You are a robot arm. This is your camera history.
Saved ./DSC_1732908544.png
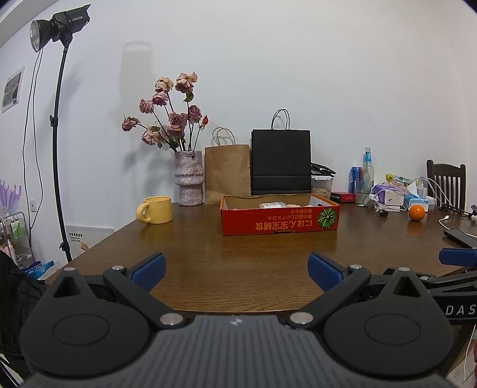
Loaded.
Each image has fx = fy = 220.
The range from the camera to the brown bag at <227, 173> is 38.5 inches.
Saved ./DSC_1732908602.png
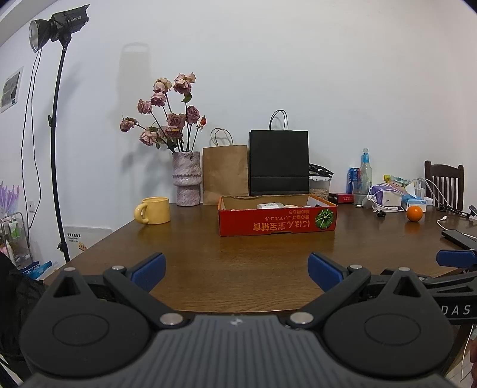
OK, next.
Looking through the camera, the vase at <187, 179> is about 36.6 inches away.
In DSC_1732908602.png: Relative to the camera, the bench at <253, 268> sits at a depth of 15.6 inches.
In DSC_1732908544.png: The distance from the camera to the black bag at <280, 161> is 36.1 inches.
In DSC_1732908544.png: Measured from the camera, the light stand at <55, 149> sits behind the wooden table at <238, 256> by 10.2 inches.
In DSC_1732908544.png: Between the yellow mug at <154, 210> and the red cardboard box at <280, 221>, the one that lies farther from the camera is the yellow mug.
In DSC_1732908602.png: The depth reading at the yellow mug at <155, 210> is 26.6 inches.
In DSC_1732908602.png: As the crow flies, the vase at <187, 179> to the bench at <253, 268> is 24.6 inches.
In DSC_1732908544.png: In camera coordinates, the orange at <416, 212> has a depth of 22.9 inches.
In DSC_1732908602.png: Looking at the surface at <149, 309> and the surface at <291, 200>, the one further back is the surface at <291, 200>.
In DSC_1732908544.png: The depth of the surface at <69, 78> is 38.1 inches.
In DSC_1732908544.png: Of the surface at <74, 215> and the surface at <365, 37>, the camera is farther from the surface at <74, 215>.
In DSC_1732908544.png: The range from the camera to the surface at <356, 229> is 22.5 inches.
